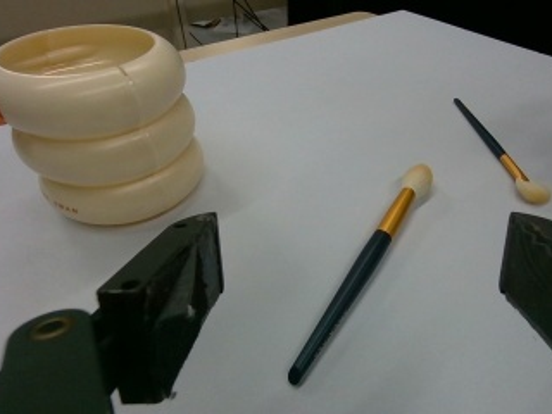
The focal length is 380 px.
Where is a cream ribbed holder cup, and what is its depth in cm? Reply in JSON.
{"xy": [80, 83], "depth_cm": 18.2}
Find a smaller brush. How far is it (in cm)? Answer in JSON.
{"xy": [535, 192], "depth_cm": 28.0}
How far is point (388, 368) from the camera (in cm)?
18.3
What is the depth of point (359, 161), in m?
0.313
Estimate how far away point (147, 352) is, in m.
0.066
